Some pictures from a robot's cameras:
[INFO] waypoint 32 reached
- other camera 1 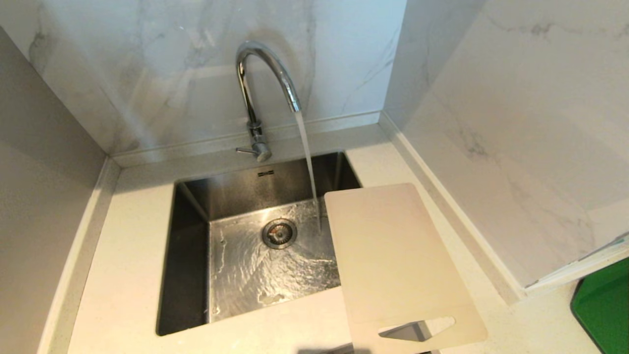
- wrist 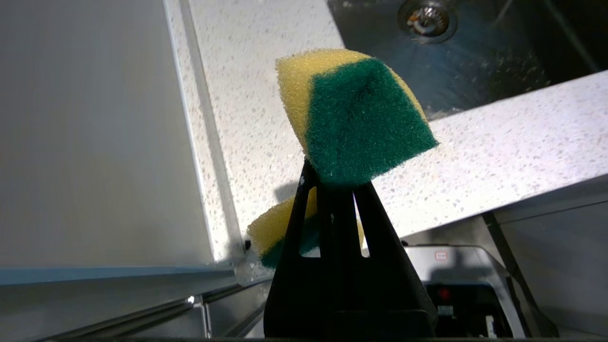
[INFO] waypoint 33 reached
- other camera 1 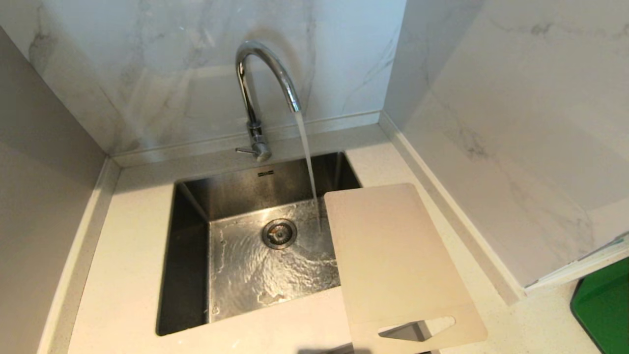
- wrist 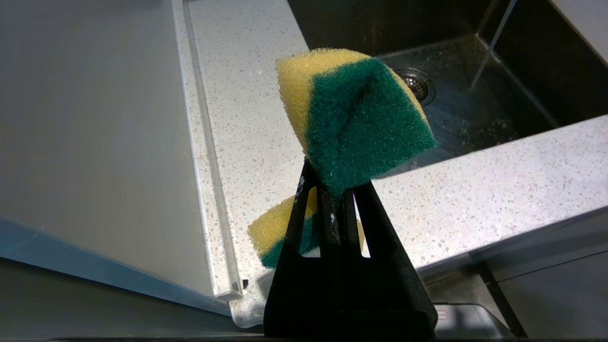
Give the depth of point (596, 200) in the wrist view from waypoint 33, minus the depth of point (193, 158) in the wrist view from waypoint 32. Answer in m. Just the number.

0.08

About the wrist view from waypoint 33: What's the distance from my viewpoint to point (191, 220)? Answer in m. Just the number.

0.24

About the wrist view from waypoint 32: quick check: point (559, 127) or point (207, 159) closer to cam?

point (207, 159)

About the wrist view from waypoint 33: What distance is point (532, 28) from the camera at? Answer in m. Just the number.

0.59

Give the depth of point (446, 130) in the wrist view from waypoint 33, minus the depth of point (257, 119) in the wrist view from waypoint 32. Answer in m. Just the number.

0.34

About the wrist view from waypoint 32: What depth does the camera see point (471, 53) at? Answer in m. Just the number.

0.60

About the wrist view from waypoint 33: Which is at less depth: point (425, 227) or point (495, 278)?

point (425, 227)

